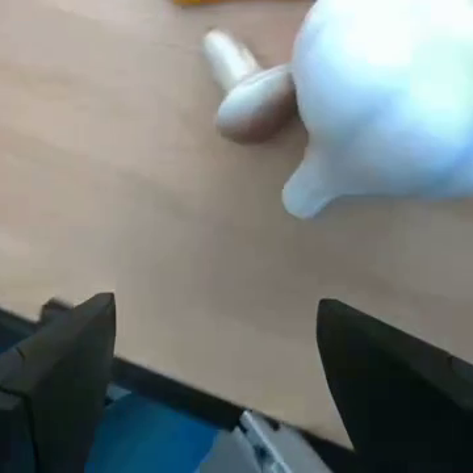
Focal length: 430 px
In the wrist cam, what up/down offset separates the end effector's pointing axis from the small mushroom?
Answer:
Estimate: 0.053 meters up.
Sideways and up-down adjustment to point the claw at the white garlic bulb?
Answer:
The move is 0.039 meters right and 0.054 meters up.
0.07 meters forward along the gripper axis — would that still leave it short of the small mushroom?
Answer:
No.
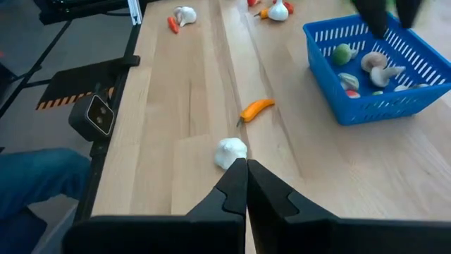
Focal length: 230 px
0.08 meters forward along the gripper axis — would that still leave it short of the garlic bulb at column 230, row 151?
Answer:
Yes.
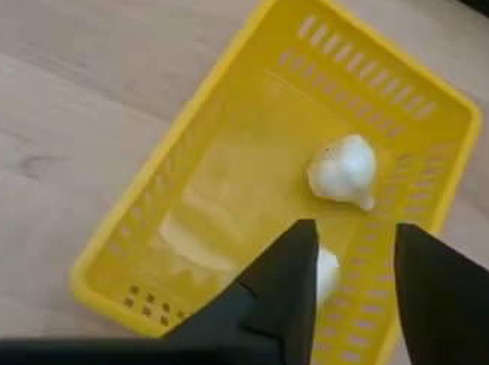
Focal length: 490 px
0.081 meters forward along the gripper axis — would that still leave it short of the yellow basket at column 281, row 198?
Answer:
Yes.
